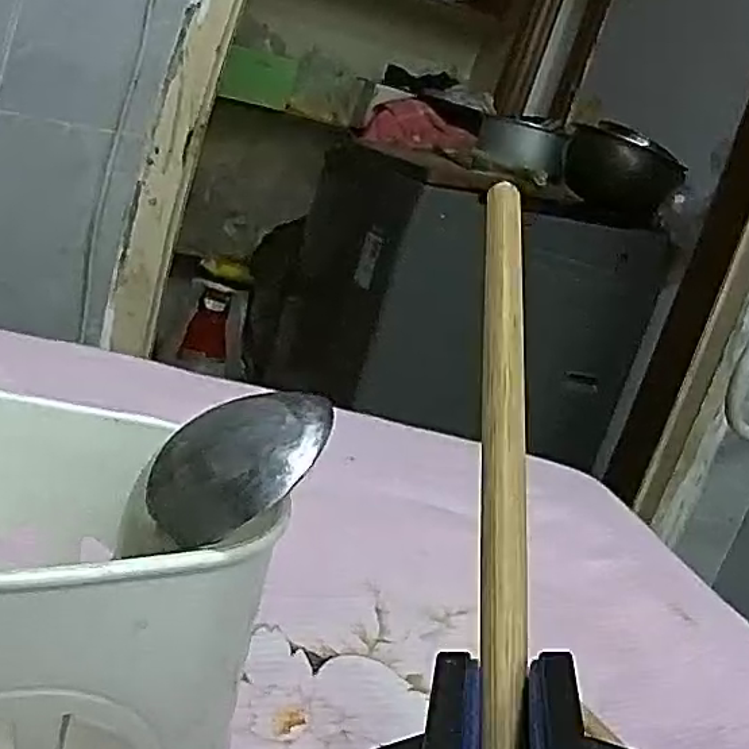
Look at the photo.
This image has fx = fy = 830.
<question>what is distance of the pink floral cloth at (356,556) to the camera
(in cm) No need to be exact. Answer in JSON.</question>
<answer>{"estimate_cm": 38}</answer>
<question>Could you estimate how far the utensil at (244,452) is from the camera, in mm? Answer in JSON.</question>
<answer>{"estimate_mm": 133}</answer>
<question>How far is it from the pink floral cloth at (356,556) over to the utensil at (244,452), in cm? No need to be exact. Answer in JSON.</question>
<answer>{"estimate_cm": 25}</answer>
